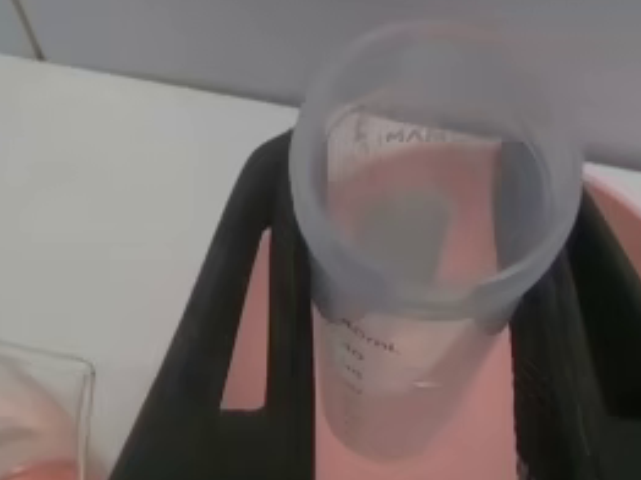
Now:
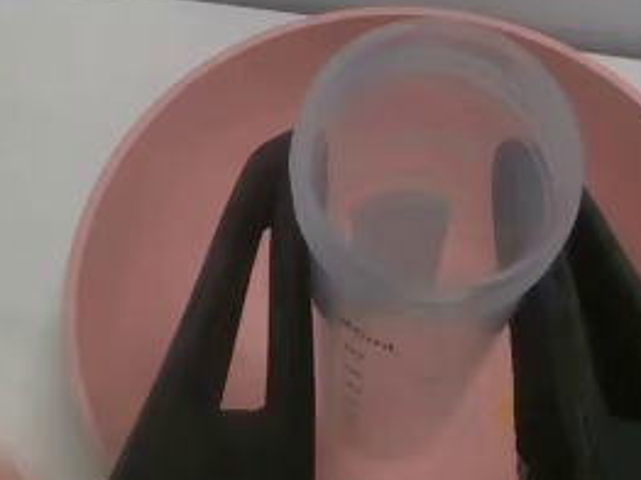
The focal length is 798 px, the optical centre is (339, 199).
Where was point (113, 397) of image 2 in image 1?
hidden
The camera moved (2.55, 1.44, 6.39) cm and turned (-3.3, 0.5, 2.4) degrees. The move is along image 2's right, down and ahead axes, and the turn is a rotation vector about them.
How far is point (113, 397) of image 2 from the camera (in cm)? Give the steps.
In image 1: hidden, so can't triangulate
Estimated depth ≈ 17.1 cm
